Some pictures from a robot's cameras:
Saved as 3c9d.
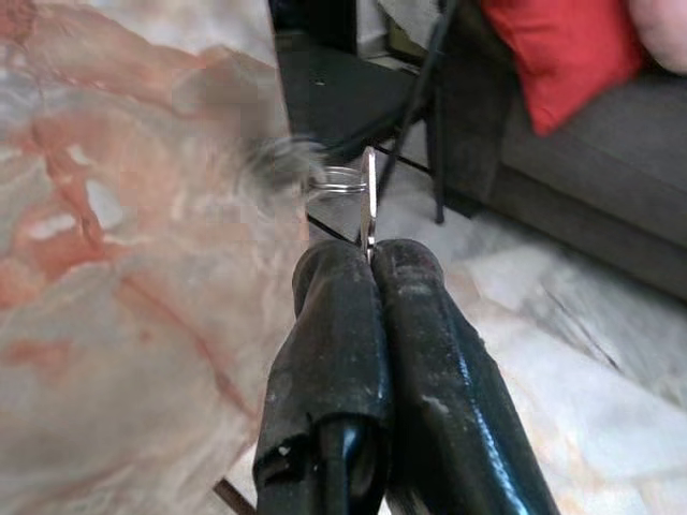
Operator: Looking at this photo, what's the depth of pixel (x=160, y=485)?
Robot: ~431 millimeters
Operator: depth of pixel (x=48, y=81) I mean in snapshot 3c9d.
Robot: ~218 millimeters
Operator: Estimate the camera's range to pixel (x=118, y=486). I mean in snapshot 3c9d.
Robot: ~385 millimeters
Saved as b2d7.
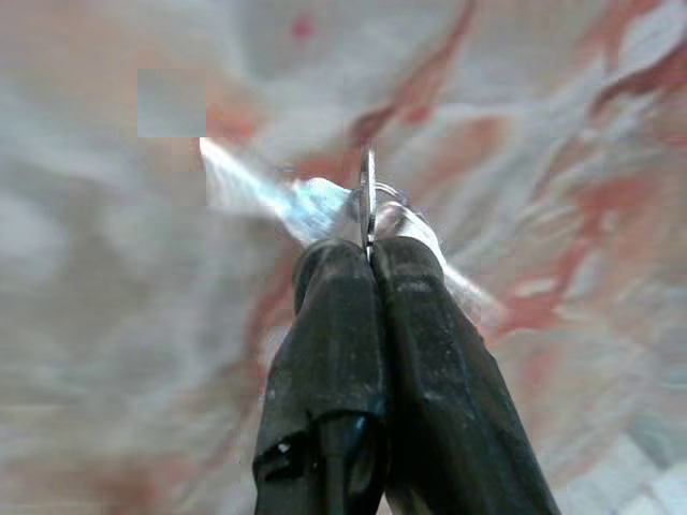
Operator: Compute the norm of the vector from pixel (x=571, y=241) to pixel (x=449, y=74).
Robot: ~121 millimeters
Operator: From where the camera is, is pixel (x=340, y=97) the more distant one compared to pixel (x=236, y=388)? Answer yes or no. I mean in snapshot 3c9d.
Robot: Yes
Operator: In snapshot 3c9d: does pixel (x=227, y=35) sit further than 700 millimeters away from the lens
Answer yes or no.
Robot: No
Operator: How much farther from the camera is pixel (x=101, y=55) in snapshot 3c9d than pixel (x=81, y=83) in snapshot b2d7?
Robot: 130 millimeters
